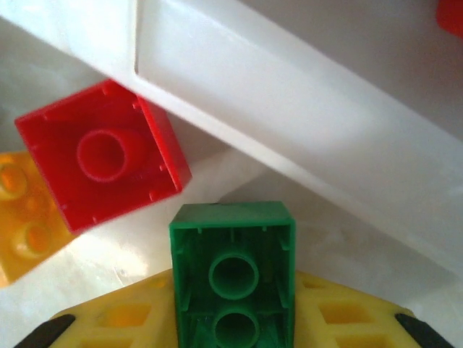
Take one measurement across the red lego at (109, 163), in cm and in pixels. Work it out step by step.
True size ≈ 3.1 cm
Edges: (79, 92), (129, 210)
Size in pixels = √((129 - 79)² + (210 - 92)²) = 128 px
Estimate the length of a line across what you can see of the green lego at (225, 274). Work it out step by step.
True size ≈ 3.1 cm
Edges: (173, 274), (294, 274)
Size in pixels = 294 - 173 = 121 px
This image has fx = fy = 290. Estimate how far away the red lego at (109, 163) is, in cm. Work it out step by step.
Distance = focal length · true size / size in pixels = 290 · 3.1 / 128 = 7.0 cm
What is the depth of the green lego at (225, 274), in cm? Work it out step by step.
Distance = focal length · true size / size in pixels = 290 · 3.1 / 121 = 7.4 cm
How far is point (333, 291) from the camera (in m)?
0.07
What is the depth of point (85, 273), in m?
0.10
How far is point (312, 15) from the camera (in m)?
0.08
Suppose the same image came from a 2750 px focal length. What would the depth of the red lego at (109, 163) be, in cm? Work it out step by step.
Distance = focal length · true size / size in pixels = 2750 · 3.1 / 128 = 66.6 cm
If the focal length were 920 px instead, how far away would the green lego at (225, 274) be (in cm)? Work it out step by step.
Distance = focal length · true size / size in pixels = 920 · 3.1 / 121 = 23.6 cm
